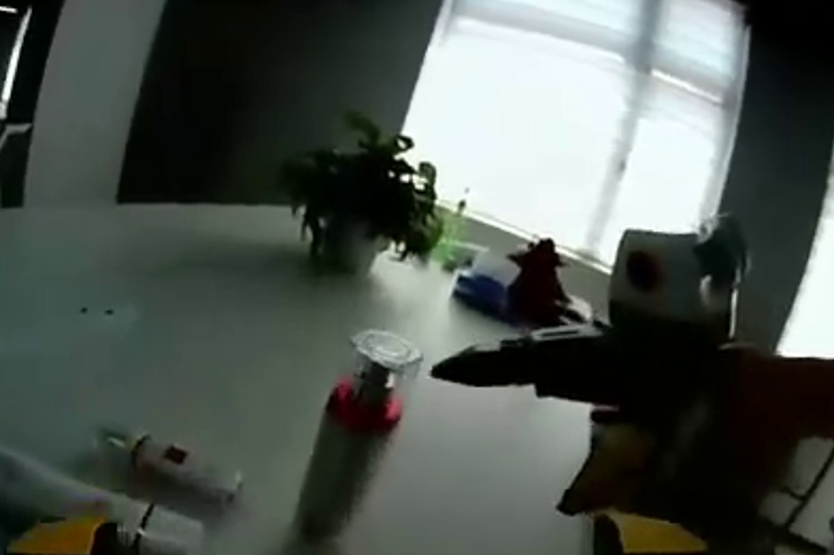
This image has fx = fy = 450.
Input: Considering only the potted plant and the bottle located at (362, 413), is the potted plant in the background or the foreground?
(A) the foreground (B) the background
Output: B
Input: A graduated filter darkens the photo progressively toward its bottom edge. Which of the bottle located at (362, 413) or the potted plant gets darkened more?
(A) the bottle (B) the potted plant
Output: A
